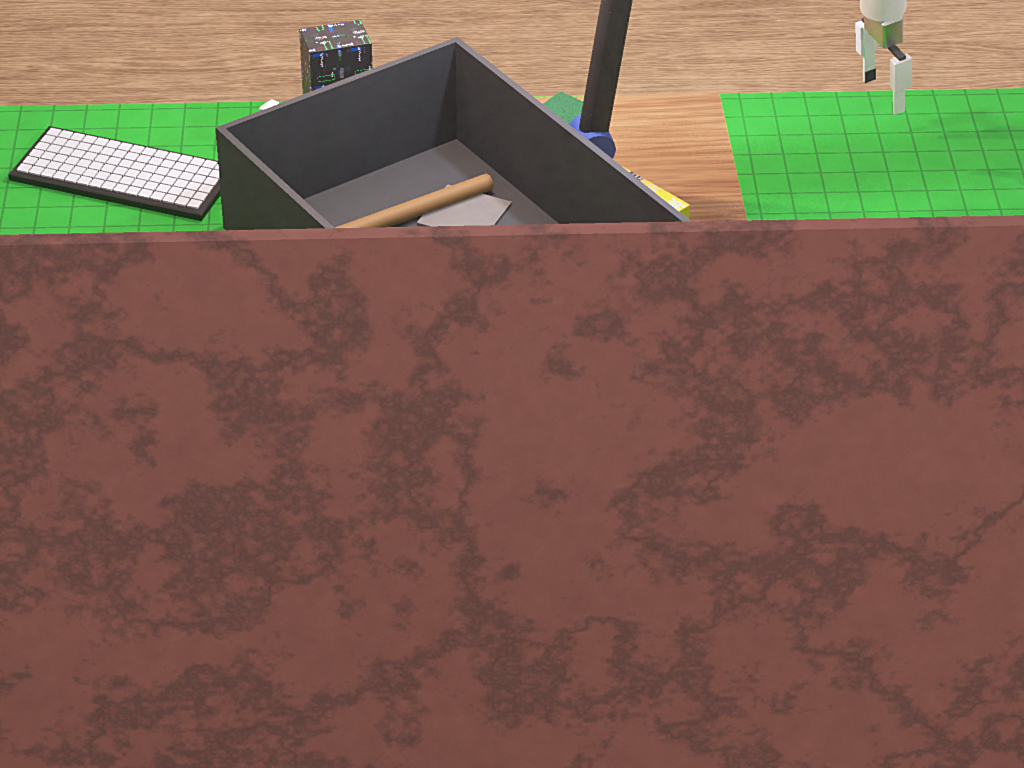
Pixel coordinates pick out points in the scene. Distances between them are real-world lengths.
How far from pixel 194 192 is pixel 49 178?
0.214m

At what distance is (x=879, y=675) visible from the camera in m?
3.579

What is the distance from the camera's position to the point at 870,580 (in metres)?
3.467

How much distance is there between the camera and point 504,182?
3.906 m

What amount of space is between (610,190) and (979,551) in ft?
2.294

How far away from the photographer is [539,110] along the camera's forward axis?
3.757m

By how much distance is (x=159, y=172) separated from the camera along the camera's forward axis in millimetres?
3898

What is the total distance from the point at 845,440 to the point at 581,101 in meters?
0.908

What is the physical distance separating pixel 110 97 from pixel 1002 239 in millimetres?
2453

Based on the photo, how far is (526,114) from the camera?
3791 millimetres

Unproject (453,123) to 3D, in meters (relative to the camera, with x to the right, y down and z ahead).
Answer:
(-0.085, -0.380, 3.969)

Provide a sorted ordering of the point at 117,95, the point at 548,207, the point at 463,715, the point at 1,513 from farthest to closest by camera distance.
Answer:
the point at 117,95
the point at 548,207
the point at 463,715
the point at 1,513

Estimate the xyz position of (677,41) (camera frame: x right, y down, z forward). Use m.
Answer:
(0.323, -0.668, 5.317)

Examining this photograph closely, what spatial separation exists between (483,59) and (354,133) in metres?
0.211

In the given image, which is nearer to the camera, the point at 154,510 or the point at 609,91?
the point at 154,510

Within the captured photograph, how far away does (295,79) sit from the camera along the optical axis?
5208 mm

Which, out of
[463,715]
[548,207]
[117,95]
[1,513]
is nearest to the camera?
[1,513]

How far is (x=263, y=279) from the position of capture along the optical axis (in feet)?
10.245

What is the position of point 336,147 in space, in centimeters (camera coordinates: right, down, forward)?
(-24.8, -33.5, 385.6)

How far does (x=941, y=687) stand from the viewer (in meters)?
3.598

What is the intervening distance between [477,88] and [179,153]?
0.444 metres

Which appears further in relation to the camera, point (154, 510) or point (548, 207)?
point (548, 207)

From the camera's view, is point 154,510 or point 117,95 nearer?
point 154,510
